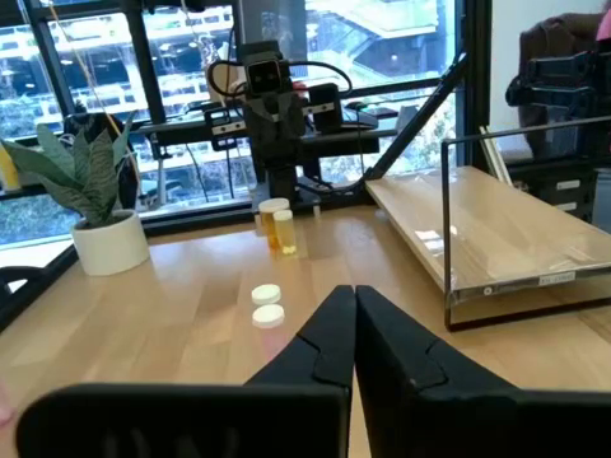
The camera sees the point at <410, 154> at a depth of 77 centimeters.
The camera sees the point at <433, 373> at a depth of 6 centimeters.
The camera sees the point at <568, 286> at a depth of 42 centimeters.
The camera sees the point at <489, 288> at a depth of 37 centimeters.
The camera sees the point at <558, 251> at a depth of 40 centimeters.
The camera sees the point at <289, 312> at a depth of 45 centimeters.
